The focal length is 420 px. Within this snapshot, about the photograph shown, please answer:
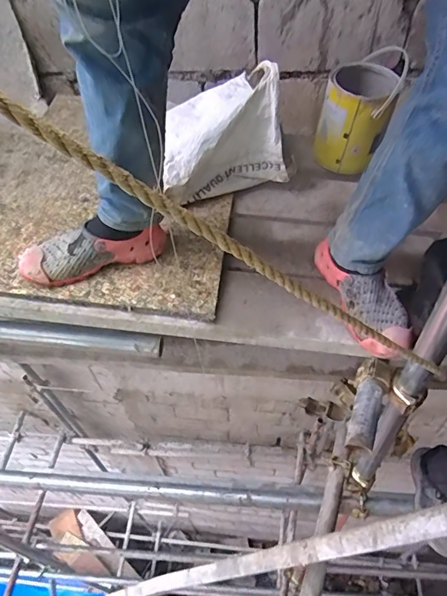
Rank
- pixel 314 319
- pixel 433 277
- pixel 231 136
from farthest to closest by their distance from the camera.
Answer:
pixel 231 136 > pixel 314 319 > pixel 433 277

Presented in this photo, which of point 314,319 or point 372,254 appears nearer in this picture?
point 372,254

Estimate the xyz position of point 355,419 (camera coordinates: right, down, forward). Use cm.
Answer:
(23.5, 21.5, 75.1)

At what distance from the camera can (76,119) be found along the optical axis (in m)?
1.125

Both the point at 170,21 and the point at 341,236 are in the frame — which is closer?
the point at 170,21

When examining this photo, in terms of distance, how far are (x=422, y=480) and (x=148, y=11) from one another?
1.215 meters

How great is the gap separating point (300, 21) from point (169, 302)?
0.841 m

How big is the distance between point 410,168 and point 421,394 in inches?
15.85

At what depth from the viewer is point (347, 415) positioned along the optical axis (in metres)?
1.075

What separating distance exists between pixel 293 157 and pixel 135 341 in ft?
1.967

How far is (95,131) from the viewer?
2.085 feet

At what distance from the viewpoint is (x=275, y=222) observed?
0.952 m

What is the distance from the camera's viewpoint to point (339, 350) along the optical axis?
2.605 ft

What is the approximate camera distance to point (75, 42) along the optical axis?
53.1cm

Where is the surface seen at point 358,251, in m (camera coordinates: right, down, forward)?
(0.235, -0.080, 0.737)

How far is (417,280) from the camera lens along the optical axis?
891 millimetres

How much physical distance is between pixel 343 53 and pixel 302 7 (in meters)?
0.163

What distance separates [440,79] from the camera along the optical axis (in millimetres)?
501

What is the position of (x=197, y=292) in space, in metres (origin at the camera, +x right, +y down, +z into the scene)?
(-0.049, -0.010, 0.815)

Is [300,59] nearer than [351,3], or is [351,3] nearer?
[351,3]

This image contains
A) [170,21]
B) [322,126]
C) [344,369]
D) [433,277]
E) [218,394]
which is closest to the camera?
[170,21]

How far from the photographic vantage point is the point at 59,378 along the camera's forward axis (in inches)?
105.41

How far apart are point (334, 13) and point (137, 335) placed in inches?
37.27
